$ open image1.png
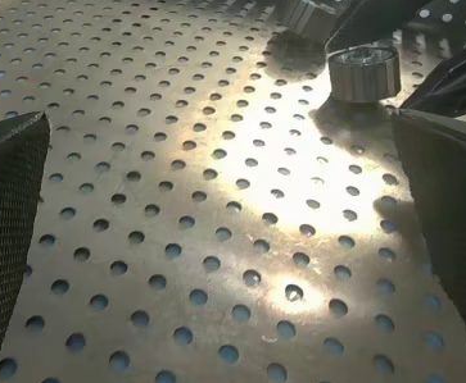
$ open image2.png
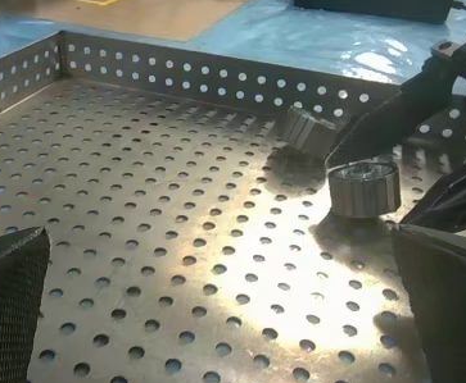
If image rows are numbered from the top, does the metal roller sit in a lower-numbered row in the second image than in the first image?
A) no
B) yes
A
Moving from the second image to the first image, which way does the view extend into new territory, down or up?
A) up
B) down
B
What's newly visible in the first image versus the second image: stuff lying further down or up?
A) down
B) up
A
